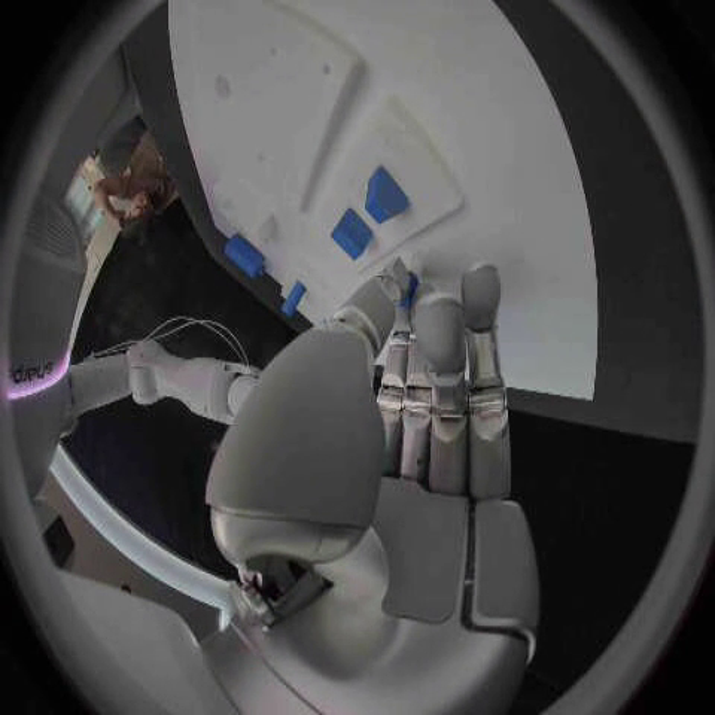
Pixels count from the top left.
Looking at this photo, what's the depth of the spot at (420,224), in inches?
3.8 in

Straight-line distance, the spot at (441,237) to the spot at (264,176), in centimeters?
13.6 cm

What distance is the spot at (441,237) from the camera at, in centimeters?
10.4 cm

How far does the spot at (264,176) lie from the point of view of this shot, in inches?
4.8 in

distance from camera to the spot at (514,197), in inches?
2.4 in

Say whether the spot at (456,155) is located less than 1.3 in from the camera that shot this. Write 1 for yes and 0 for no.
0

